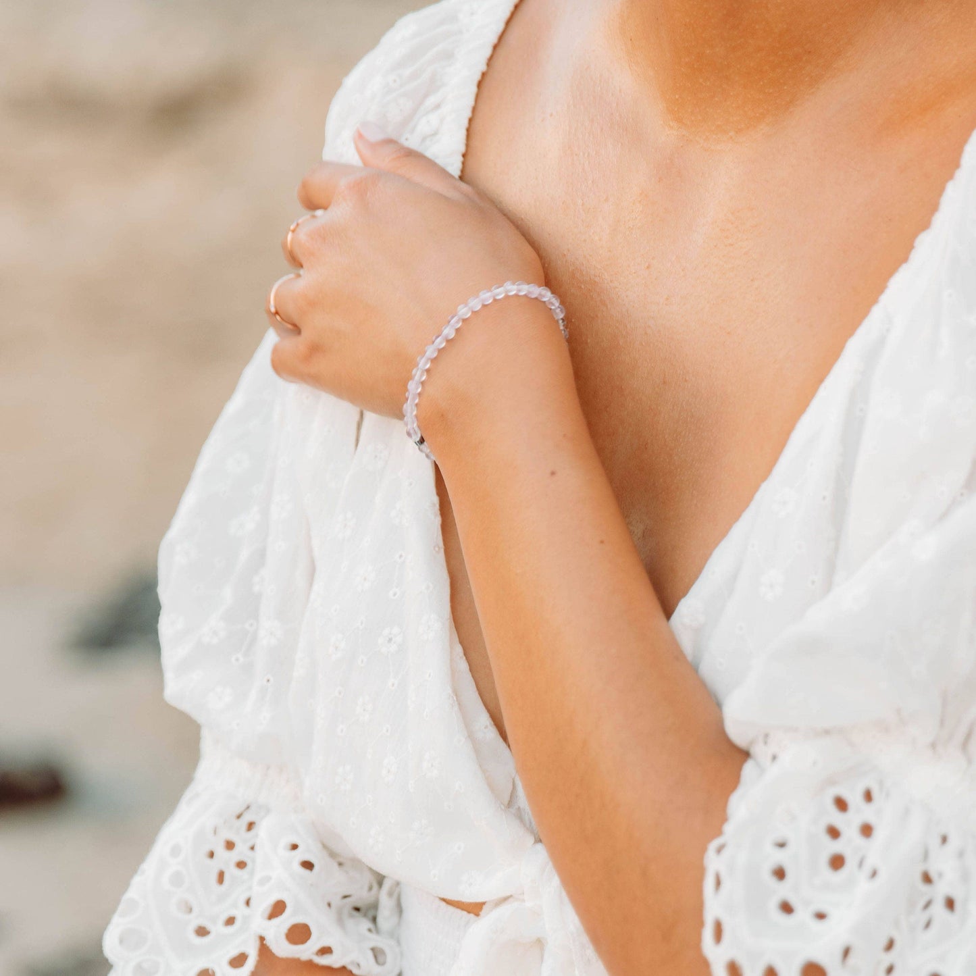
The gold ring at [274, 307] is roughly 18 mm across.
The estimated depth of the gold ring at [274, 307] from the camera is 612 mm.
